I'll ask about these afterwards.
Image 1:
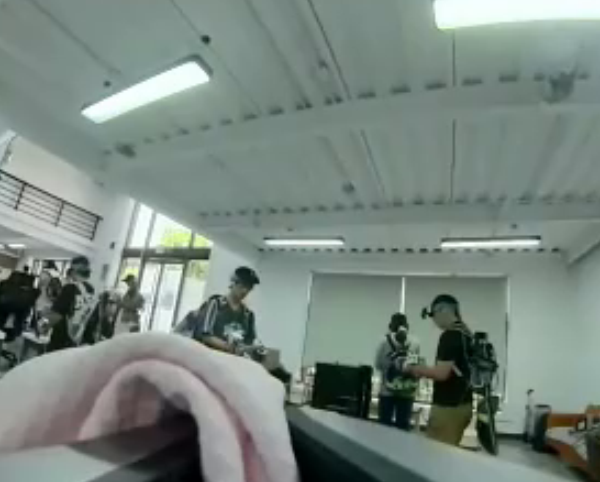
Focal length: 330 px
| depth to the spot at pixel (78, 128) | 295 cm |
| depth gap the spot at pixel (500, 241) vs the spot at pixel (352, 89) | 155 cm |
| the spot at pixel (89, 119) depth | 281 cm |
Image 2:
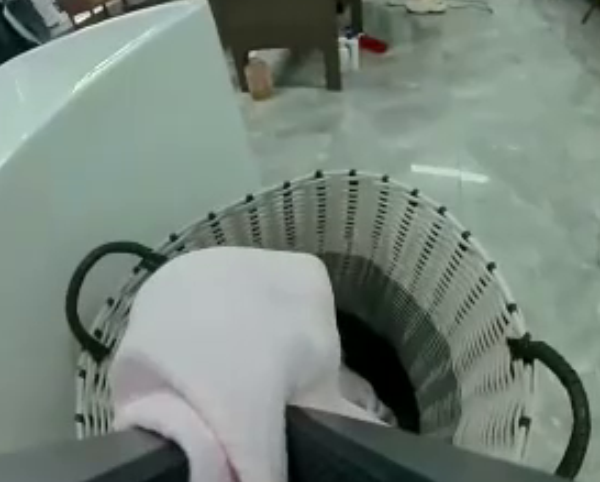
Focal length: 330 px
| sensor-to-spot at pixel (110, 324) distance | 30 cm |
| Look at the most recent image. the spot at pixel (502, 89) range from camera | 141 cm |
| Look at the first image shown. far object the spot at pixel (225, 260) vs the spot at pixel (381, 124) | the spot at pixel (225, 260) |
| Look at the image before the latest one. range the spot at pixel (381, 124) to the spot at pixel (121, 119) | 235 cm |
